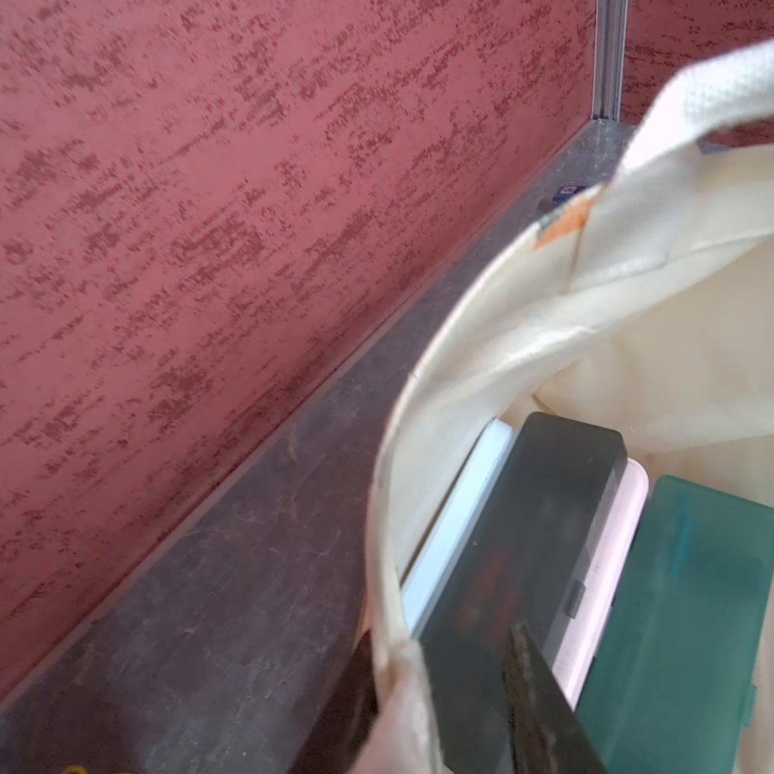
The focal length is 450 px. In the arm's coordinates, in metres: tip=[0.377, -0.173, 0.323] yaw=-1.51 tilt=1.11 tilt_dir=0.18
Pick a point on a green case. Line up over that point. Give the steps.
Green case: at (666, 699)
Going straight down, the gripper lands at: (447, 649)
Error right in the image ≈ 0.073 m
Error up in the image ≈ 0.002 m
Image right, in the arm's axes = (cos(yaw), sin(yaw)) = (cos(-1.51), sin(-1.51)) = (0.061, -0.998)
Image up, in the arm's axes = (-sin(yaw), cos(yaw)) = (0.998, 0.061)
Move = error right × image right + error up × image up = 0.073 × (0.061, -0.998) + 0.002 × (0.998, 0.061) = (0.006, -0.073) m
New position = tip + move = (0.377, -0.173) + (0.006, -0.073) = (0.383, -0.246) m
Length of the move = √(0.006² + (-0.073)²) = 0.073 m
Lined up already (within 0.02 m)? 0.073 ≥ 0.02, so no
